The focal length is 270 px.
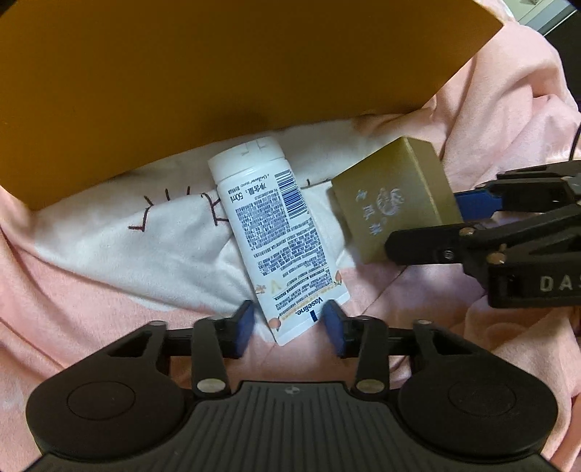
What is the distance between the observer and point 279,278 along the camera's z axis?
14.2 cm

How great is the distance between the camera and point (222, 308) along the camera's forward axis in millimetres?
134

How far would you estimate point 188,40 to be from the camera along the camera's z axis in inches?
2.63

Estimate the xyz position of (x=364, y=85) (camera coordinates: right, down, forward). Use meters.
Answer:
(0.042, -0.091, 0.134)

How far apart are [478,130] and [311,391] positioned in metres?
0.20

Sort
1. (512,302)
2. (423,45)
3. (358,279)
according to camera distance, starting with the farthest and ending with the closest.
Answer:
1. (358,279)
2. (423,45)
3. (512,302)

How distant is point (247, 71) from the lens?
0.309ft

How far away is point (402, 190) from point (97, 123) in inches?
5.80

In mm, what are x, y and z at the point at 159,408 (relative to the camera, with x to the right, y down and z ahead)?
(-30, 37, 47)

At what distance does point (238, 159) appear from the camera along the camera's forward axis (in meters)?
0.13

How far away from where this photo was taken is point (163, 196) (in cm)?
12.6

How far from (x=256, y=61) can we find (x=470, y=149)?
15.7 cm

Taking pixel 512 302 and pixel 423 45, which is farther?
pixel 423 45

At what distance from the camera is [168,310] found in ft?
0.40

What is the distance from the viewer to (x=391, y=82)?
0.456 ft

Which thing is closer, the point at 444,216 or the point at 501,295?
the point at 501,295

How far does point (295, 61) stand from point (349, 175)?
0.249 feet

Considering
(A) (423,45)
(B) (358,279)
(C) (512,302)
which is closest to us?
(C) (512,302)

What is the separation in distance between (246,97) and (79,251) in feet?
0.35

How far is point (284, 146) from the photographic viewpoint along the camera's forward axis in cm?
15.8

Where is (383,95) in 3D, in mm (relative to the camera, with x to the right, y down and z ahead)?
(60, -96, 151)

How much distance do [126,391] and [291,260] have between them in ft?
0.35
